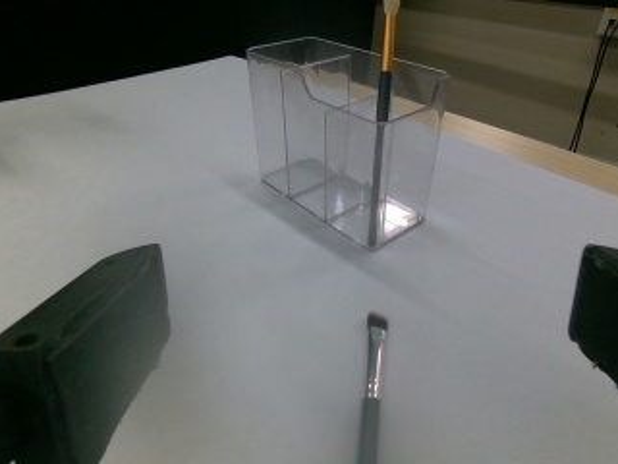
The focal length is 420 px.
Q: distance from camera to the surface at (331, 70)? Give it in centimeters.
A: Estimated at 28.0 cm.
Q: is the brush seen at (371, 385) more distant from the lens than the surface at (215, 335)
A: Nope.
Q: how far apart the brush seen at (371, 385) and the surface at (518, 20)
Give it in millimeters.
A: It comes to 1458 mm.
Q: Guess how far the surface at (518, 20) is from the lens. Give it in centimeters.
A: The camera is 127.6 cm from the surface at (518, 20).
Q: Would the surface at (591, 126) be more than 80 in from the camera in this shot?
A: Nope.
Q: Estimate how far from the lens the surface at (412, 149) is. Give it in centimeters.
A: Approximately 23.7 cm.
